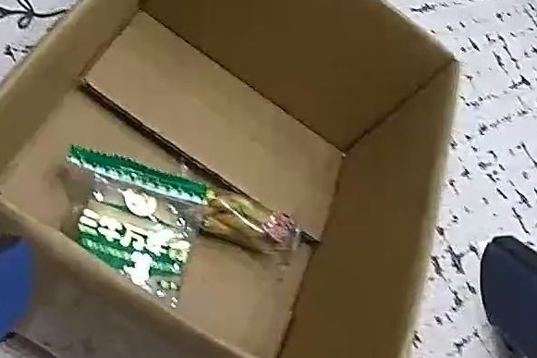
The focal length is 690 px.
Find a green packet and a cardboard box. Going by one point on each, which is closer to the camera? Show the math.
Green packet: at (138, 218), depth ≈ 27.0 cm
Cardboard box: at (225, 34), depth ≈ 36.7 cm
Compare the depths: 27.0 < 36.7
Answer: green packet
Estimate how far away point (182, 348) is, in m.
0.187
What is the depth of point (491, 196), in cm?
44.4
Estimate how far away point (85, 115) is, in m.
0.316
